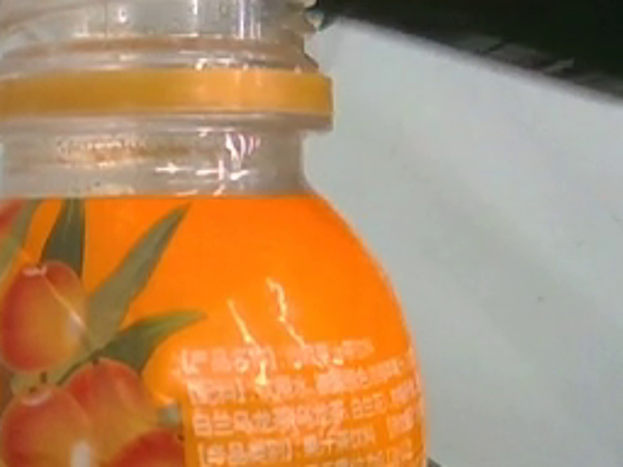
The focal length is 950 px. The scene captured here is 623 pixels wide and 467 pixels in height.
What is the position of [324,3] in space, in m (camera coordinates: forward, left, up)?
(0.181, -0.002, 0.041)

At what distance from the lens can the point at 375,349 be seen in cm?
10.3

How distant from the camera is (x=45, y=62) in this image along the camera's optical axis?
0.340 feet

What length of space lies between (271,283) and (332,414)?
0.048 ft

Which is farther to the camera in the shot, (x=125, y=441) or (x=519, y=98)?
(x=519, y=98)

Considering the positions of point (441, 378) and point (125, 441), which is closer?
point (125, 441)

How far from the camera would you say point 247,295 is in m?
0.095

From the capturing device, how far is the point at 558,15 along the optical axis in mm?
171

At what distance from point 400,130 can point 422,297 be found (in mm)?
141

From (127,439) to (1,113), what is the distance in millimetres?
41

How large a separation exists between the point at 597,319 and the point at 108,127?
1.798ft

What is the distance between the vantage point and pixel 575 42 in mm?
170

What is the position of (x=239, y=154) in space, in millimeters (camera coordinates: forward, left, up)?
(105, 8, 8)

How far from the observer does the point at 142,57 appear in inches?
4.02

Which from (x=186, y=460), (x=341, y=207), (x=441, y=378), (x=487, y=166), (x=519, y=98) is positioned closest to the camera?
(x=186, y=460)

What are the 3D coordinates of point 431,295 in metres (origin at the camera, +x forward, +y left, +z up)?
(0.582, -0.070, -0.038)

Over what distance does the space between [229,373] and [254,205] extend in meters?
0.021

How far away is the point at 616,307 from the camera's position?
0.620 metres

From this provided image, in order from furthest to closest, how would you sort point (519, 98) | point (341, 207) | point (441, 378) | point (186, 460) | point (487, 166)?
point (519, 98)
point (487, 166)
point (341, 207)
point (441, 378)
point (186, 460)

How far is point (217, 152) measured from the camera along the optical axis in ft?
0.339

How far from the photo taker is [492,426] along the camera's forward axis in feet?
1.754

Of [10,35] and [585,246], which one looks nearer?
[10,35]

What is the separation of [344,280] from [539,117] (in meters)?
0.638
